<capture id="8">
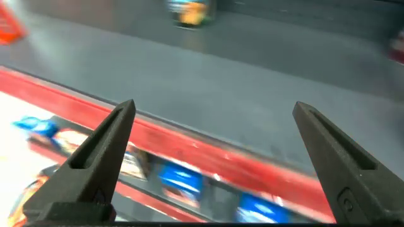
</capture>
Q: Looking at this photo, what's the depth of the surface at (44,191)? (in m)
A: Roughly 0.066 m.
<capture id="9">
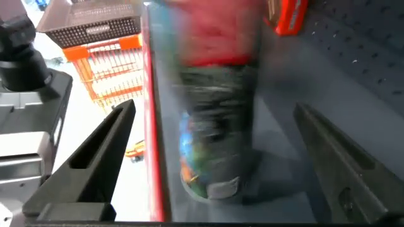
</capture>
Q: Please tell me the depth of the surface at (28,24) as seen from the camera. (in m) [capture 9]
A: Roughly 0.386 m.
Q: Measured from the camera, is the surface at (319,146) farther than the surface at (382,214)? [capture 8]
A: Yes.
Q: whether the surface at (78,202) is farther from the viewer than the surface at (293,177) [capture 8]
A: No.
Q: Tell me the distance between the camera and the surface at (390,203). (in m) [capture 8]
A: Roughly 0.064 m.
